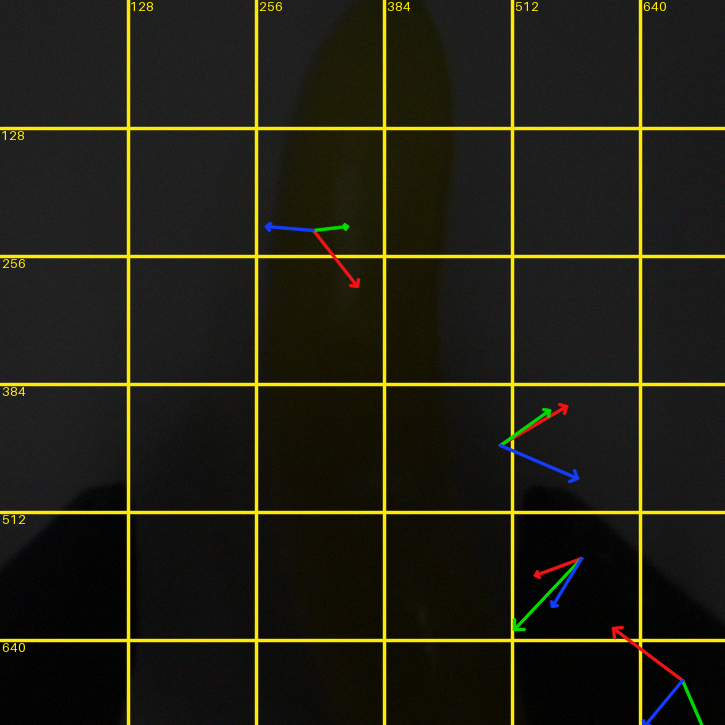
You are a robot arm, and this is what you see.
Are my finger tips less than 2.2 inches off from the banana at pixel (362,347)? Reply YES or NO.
YES
